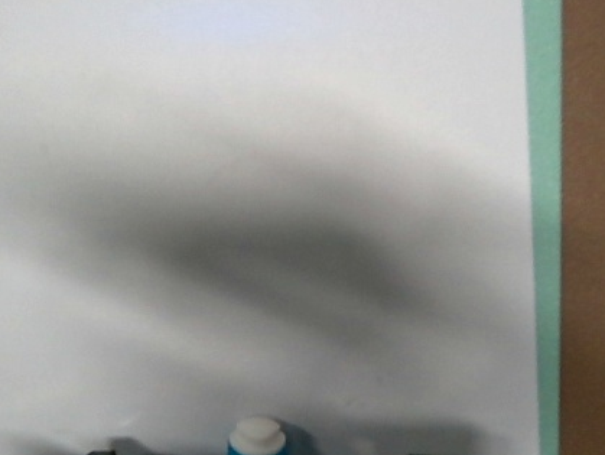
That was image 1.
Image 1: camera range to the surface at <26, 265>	15 centimeters
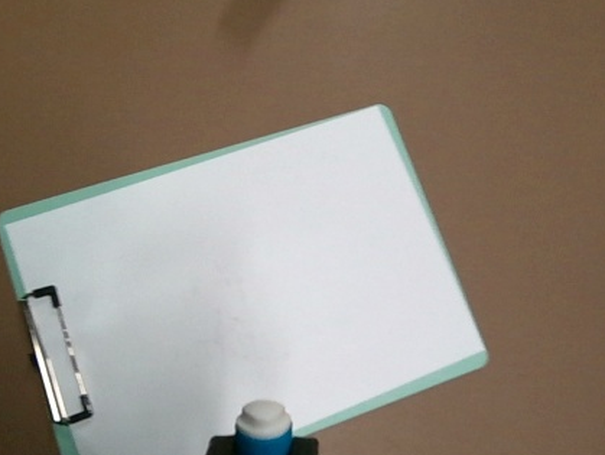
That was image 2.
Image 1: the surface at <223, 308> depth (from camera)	15 centimeters
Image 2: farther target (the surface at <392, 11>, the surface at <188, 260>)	the surface at <392, 11>
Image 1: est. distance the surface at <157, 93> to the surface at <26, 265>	6 centimeters
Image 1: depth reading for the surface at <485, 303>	15 centimeters
